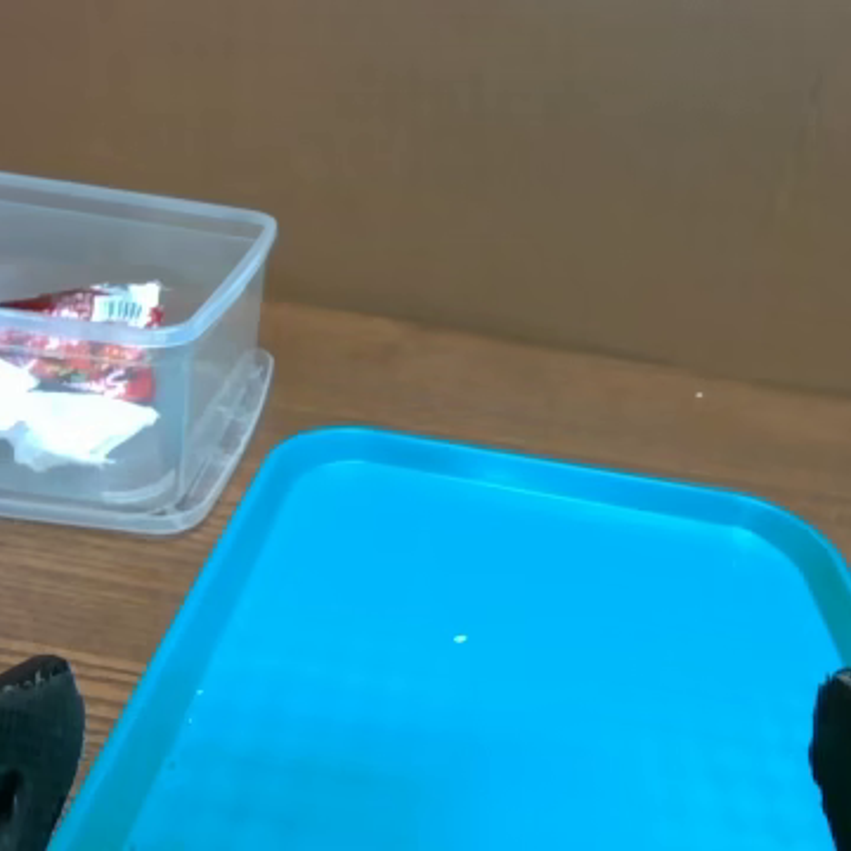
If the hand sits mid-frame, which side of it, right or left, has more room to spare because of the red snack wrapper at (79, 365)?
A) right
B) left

A

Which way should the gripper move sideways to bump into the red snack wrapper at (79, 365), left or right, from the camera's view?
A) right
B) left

B

